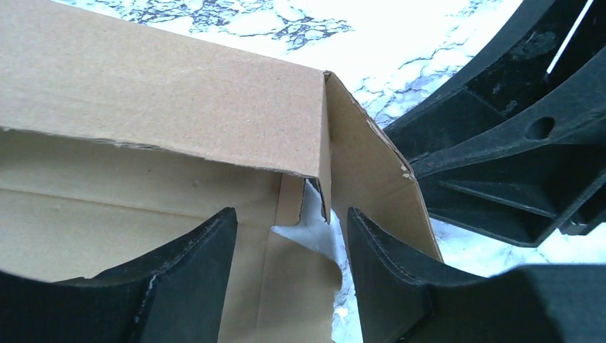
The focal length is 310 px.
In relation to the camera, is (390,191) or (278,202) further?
(278,202)

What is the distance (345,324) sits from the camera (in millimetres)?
193

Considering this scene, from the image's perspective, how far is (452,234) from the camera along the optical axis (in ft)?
0.740

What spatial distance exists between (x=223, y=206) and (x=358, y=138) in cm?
9.9

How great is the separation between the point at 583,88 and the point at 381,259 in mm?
85

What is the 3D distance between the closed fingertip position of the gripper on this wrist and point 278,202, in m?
0.051

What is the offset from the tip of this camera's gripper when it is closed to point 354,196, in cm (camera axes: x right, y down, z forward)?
(3.1, -0.8, 0.4)

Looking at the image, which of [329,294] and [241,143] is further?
[329,294]

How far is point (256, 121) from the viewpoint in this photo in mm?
107

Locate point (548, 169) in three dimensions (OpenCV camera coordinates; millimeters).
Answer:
(101, -2, 127)

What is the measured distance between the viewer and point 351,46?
0.788ft

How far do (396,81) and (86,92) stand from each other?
20.9 cm

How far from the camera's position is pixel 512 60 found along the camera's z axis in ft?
0.437

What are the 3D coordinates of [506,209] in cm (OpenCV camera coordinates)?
(9.6, 1.7, 14.8)

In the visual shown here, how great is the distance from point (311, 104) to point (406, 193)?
5.3 cm

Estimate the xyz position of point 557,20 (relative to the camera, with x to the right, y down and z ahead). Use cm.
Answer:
(9.9, -6.1, 12.1)

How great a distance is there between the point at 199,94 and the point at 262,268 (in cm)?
11.7

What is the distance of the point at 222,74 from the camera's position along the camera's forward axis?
0.113m

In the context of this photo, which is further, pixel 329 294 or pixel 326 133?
pixel 329 294

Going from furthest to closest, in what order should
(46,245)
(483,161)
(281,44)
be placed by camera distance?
(281,44), (46,245), (483,161)

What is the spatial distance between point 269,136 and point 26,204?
0.153m

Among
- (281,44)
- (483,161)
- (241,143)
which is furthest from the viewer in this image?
(281,44)

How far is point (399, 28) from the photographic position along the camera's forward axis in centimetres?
25.7

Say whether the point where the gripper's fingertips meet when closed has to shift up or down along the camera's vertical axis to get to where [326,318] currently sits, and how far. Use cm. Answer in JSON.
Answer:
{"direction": "down", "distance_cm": 6.9}

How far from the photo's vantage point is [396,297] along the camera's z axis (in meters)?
0.071

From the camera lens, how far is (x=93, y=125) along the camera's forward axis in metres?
0.092

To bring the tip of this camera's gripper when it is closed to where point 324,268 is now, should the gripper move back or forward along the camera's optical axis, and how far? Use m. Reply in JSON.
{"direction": "forward", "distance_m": 0.047}
